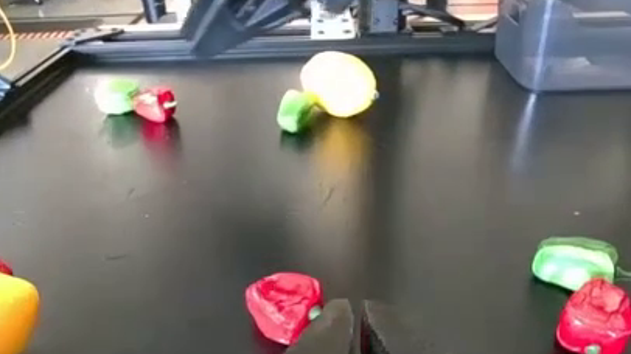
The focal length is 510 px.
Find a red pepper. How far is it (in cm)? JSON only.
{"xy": [596, 328], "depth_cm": 20.6}
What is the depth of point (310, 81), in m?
0.421
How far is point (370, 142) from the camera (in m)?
0.391
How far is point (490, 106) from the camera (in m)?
0.440
